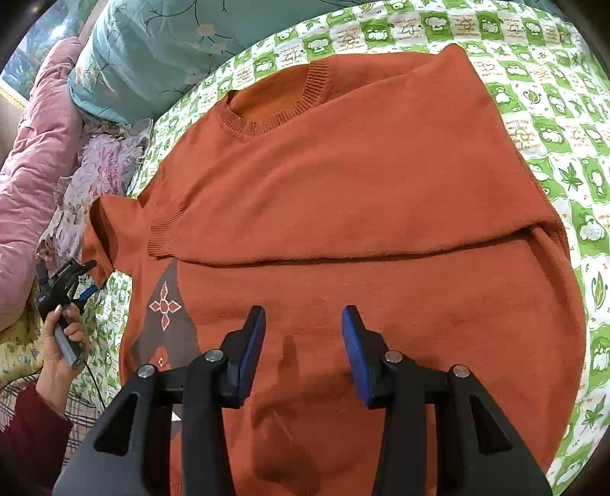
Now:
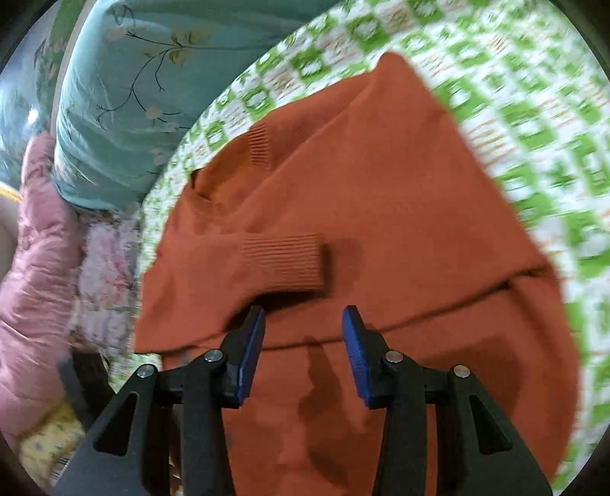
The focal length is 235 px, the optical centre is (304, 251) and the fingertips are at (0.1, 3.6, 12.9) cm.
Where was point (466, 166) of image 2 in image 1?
[503, 142]
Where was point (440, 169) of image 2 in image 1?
[479, 139]
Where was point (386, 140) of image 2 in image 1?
[440, 104]
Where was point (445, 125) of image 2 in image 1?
[491, 110]
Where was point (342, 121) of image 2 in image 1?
[401, 80]
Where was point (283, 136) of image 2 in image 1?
[346, 75]
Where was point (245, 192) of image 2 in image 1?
[287, 116]
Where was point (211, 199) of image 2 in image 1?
[244, 118]
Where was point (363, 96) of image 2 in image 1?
[425, 67]
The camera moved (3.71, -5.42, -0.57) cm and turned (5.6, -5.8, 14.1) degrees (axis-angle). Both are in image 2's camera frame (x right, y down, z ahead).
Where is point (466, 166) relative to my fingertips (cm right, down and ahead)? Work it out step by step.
Match in image 1: (503, 142)
Lens distortion: too large to triangulate
Estimated depth: about 11.4 cm
Right of the camera: about 10.2 cm
Down from the camera: about -5.3 cm
Offset = (right, down, depth) - fingertips = (10.2, -5.3, 11.4) - (0.1, 3.6, 12.9) = (10.1, -8.9, -1.5) cm
Between the fingers? no
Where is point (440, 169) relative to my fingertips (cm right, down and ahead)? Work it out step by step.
Match in image 1: (479, 139)
Lens distortion: too large to triangulate
Estimated depth: about 12.6 cm
Right of the camera: about 8.7 cm
Down from the camera: about -5.3 cm
Offset = (right, down, depth) - fingertips = (8.7, -5.3, 12.6) - (0.1, 3.6, 12.9) = (8.6, -8.9, -0.3) cm
Between the fingers? no
